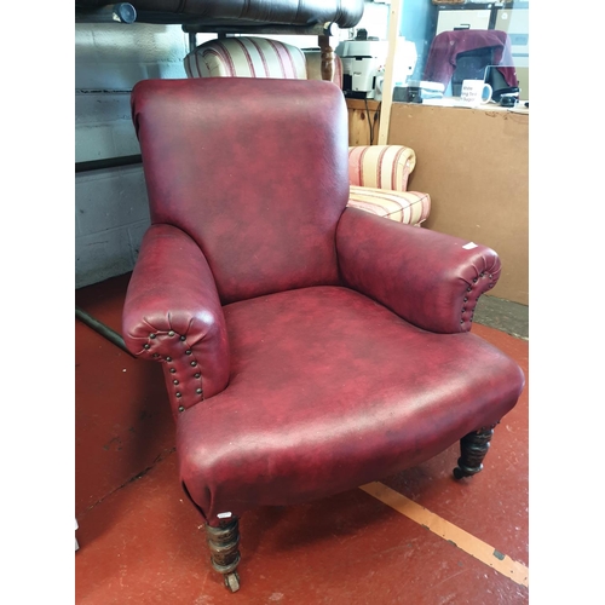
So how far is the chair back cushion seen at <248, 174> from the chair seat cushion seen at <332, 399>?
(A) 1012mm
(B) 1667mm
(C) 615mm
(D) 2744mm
C
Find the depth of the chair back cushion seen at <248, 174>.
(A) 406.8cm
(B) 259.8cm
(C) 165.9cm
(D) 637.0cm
C
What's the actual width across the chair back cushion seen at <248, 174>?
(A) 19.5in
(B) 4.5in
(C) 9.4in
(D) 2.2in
A
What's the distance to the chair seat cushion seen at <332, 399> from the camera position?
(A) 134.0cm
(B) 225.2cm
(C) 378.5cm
A
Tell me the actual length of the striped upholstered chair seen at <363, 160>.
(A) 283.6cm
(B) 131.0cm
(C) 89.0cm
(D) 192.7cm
C
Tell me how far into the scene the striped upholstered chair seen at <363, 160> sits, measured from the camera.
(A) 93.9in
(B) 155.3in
A
